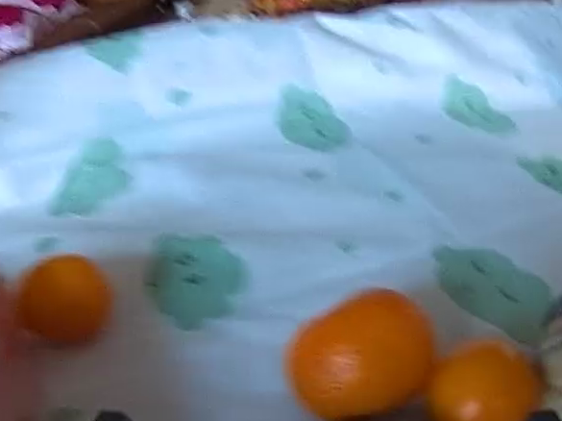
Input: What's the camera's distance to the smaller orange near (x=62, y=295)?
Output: 0.209 m.
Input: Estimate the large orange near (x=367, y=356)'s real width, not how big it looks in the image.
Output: 0.046 m.
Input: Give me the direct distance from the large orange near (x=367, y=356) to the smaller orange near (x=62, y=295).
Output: 0.121 m.
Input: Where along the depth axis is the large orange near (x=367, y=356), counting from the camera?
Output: 0.168 m.
